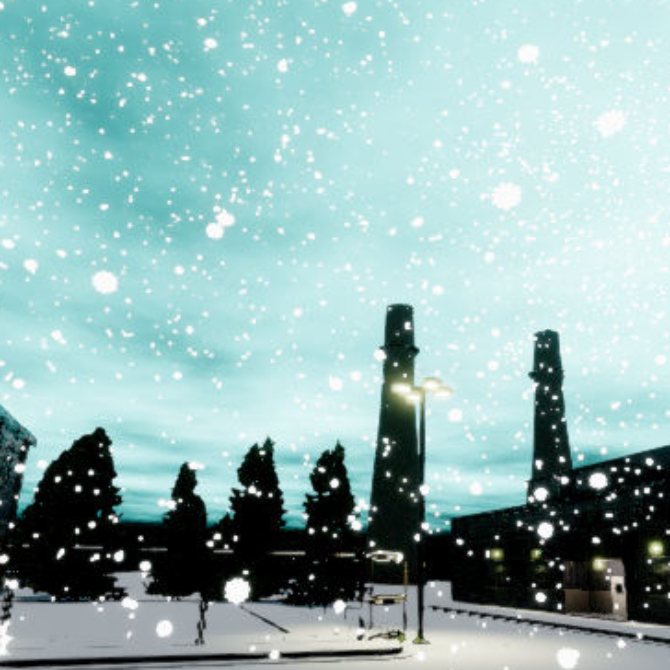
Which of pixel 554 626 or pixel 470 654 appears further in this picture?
pixel 554 626

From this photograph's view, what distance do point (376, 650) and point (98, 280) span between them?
16968 mm

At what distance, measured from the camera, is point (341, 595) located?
141 feet

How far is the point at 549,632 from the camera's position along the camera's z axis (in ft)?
83.9

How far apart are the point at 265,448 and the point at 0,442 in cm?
2443

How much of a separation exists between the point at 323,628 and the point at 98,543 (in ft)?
113

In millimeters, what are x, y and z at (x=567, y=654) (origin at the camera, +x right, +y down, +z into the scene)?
(1842, 2533, 4166)

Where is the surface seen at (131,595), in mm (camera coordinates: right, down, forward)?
(-21501, 28418, 62885)

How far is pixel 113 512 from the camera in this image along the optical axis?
185 ft

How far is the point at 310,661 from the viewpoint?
1657cm

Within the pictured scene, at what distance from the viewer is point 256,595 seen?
1847 inches

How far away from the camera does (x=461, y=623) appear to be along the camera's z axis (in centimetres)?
3025

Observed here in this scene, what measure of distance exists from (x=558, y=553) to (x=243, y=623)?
883 inches

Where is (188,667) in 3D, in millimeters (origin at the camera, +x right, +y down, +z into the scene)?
(-4011, 9323, 15817)

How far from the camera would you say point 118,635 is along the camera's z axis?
2236cm

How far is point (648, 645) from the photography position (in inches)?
819

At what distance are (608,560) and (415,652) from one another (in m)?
20.3

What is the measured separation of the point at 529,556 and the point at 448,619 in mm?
11687

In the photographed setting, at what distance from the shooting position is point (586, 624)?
26.6 meters
